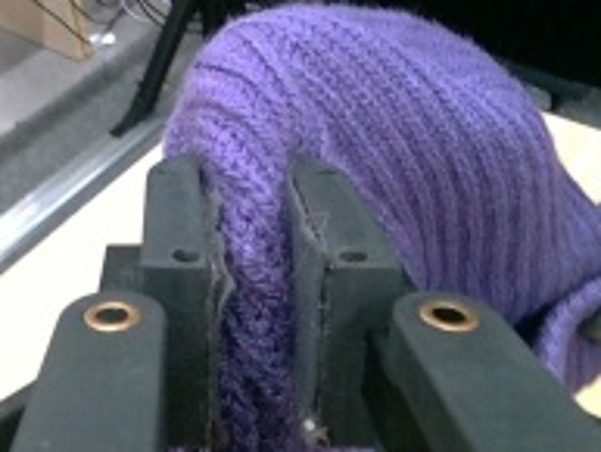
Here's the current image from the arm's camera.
Q: Tell me how far into the scene the surface at (484, 363) sits, measured from the camera. Reply in plain English.
A: I'd say 7 centimetres.
Q: Need depth of the surface at (359, 235) from the camera. Reply in plain English.
A: I'd say 9 centimetres.
Q: Which of the surface at (144, 101) and the surface at (197, 275) is at the greater distance from the camera? Reply in plain English.
A: Probably the surface at (144, 101).
